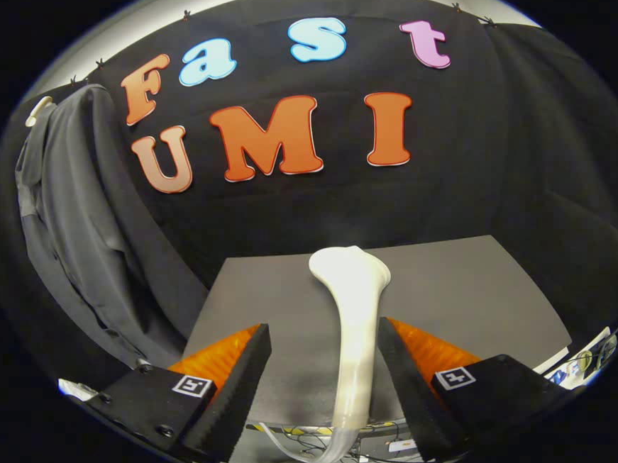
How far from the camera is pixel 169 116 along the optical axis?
0.655m

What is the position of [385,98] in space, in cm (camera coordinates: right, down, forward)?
(25.5, -52.7, 64.1)

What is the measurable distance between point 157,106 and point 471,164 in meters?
1.296

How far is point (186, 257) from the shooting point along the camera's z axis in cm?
110.1

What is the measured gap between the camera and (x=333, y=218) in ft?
3.106

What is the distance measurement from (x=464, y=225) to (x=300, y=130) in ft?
2.960

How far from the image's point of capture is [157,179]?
2.683ft

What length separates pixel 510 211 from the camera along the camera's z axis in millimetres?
737

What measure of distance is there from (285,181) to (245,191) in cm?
16.7

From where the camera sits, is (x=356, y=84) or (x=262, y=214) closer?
(x=356, y=84)

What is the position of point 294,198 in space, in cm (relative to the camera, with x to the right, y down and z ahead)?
(-5.9, -14.5, 89.5)

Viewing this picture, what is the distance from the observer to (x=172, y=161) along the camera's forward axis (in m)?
0.775

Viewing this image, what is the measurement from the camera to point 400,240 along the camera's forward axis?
101.9 centimetres

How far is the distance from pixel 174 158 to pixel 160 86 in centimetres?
35.9

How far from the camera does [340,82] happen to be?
61.5cm

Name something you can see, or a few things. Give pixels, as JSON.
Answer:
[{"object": "dark grey shirt", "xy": [74, 209]}, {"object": "grey bench", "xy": [471, 301]}, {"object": "white garment steamer", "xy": [352, 315]}]

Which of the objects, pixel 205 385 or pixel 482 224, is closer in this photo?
pixel 205 385

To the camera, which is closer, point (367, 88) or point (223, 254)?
point (367, 88)
